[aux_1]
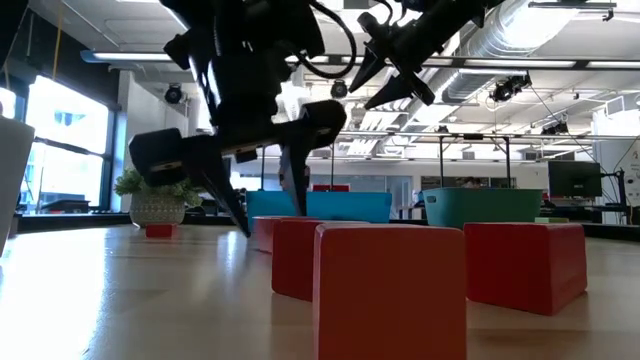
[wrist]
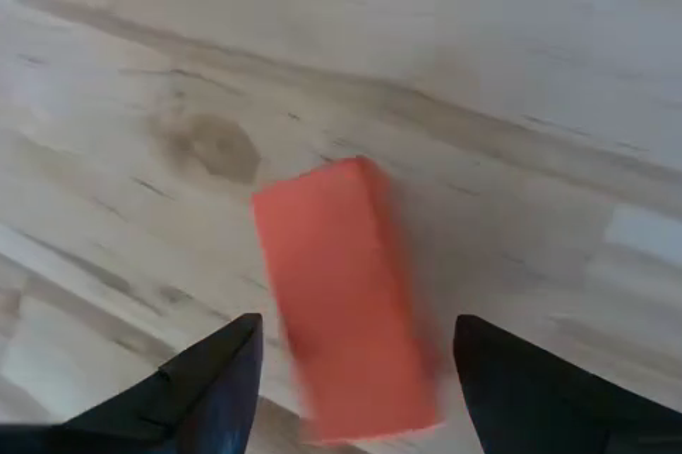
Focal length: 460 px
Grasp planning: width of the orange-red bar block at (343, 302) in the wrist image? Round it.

3 cm

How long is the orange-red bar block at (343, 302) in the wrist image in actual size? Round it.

6 cm

